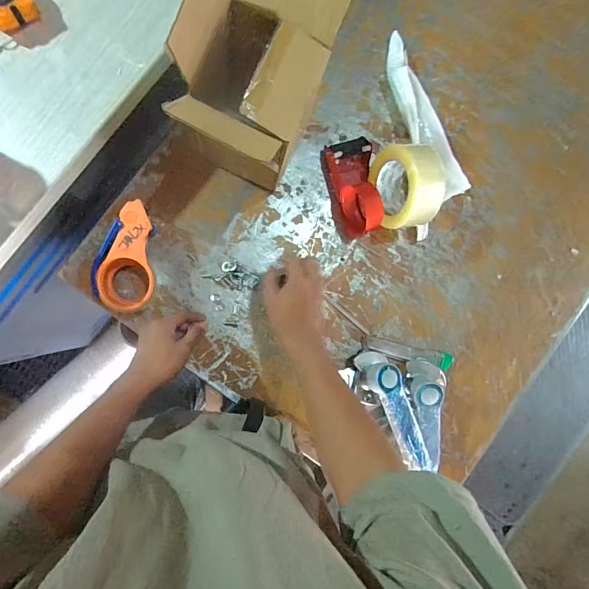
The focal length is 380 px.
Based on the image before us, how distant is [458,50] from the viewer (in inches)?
27.29

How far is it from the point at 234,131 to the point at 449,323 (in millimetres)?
477

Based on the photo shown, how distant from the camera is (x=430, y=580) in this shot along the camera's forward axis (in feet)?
0.86

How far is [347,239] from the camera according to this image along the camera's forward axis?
0.65m

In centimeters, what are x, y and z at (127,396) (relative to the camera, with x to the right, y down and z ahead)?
(-20.0, 12.2, 43.1)

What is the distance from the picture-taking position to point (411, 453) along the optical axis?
57.3 centimetres

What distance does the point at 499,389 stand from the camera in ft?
2.26

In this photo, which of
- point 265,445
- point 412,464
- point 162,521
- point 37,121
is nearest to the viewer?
point 162,521

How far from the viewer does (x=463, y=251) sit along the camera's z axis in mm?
689

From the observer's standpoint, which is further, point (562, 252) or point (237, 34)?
point (562, 252)

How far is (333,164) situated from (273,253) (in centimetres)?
16.8

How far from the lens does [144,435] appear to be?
1.584ft

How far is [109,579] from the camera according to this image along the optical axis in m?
0.23

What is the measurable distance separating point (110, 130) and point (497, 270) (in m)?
0.66

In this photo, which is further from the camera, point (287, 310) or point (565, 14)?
point (565, 14)

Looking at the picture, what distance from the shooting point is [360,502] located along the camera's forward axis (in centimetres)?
35.7

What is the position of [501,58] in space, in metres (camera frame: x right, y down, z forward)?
(0.354, -0.404, 0.707)

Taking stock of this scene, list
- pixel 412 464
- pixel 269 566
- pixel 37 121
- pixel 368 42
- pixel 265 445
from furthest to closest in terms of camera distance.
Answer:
pixel 368 42 > pixel 412 464 > pixel 37 121 > pixel 265 445 > pixel 269 566

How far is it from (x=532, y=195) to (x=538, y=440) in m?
1.00

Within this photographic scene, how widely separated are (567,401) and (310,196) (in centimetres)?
126.5

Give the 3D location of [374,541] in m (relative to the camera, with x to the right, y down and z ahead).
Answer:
(0.068, 0.213, 0.315)

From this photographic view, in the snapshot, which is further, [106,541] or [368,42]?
[368,42]

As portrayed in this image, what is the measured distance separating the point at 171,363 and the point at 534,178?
2.276 ft
